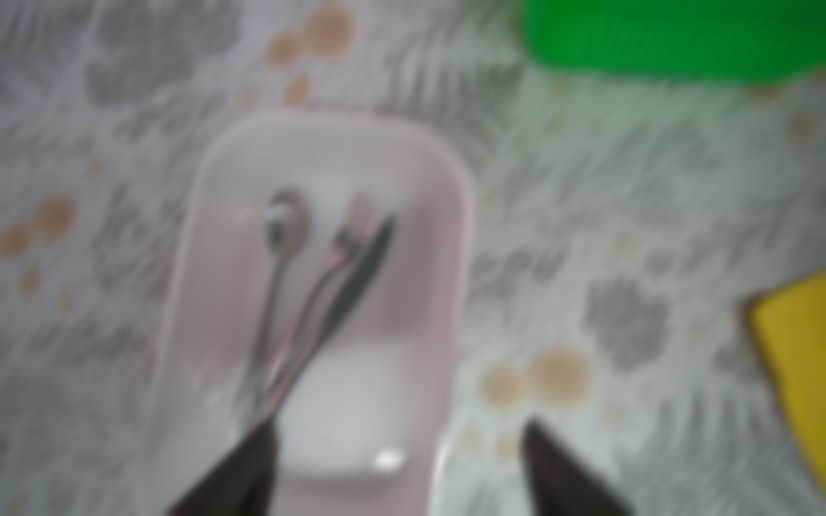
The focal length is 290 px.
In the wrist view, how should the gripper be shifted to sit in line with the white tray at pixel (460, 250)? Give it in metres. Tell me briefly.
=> Move the gripper 0.033 m right and 0.028 m up.
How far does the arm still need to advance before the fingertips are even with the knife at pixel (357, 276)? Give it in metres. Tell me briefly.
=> 0.133 m along the approach axis.
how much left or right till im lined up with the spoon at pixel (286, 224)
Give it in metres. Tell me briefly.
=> Roughly 0.085 m left for the spoon at pixel (286, 224).
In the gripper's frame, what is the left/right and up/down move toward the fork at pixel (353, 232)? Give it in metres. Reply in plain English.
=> 0.035 m left and 0.011 m up in the gripper's own frame.
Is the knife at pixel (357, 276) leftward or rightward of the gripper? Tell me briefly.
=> That's left.
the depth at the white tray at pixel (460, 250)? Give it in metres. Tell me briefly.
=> The white tray at pixel (460, 250) sits about 0.153 m away.
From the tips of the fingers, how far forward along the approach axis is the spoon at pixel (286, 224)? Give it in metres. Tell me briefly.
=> About 0.152 m.
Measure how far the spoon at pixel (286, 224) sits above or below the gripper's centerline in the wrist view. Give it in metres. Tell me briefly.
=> Move 0.018 m up.
